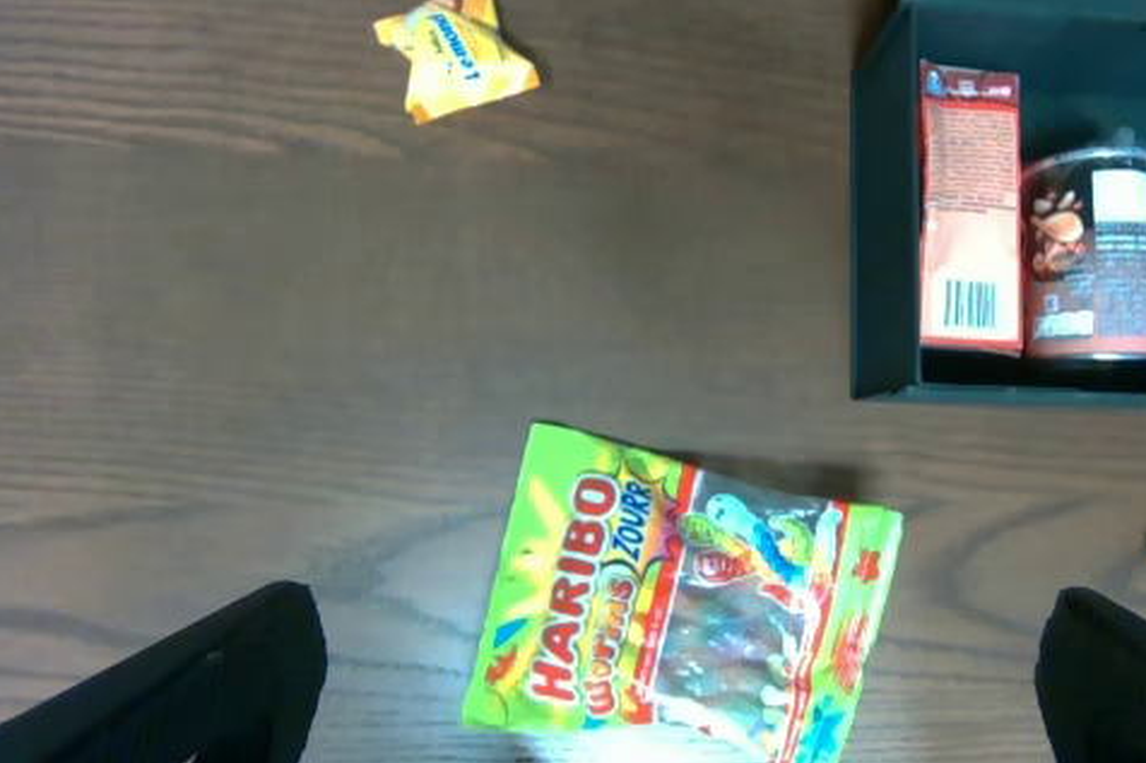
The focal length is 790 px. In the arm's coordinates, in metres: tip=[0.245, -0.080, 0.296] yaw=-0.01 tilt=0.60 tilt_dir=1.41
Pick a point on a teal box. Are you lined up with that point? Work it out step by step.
Teal box: at (1127, 8)
Spot straight below the gripper: (610, 501)
Offset right in the picture ≈ 0.240 m
Offset up in the picture ≈ 0.235 m
Picture right, in the arm's axes = (cos(yaw), sin(yaw)) = (cos(-0.01), sin(-0.01)) = (1.000, -0.010)
Picture up, in the arm's axes = (-sin(yaw), cos(yaw)) = (0.010, 1.000)
Move = offset right * picture right + offset up * picture up = 0.240 * (1.000, -0.010) + 0.235 * (0.010, 1.000) = (0.242, 0.233) m
Goal = tip + move = (0.245, -0.080) + (0.242, 0.233) = (0.487, 0.153) m
Length of the move = sqrt(0.242^2 + 0.233^2) = 0.336 m
Lined up (within 0.02 m)? 0.336 >= 0.02, so no
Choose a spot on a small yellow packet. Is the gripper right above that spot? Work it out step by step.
Small yellow packet: at (468, 71)
Spot straight below the gripper: (610, 501)
Offset right in the picture ≈ -0.074 m
Offset up in the picture ≈ 0.207 m
Picture right, in the arm's axes = (cos(yaw), sin(yaw)) = (cos(-0.01), sin(-0.01)) = (1.000, -0.010)
Picture up, in the arm's axes = (-sin(yaw), cos(yaw)) = (0.010, 1.000)
Move = offset right * picture right + offset up * picture up = -0.074 * (1.000, -0.010) + 0.207 * (0.010, 1.000) = (-0.072, 0.208) m
Goal = tip + move = (0.245, -0.080) + (-0.072, 0.208) = (0.173, 0.128) m
Length of the move = sqrt((-0.072)^2 + 0.208^2) = 0.220 m
Lined up (within 0.02 m)? 0.220 >= 0.02, so no
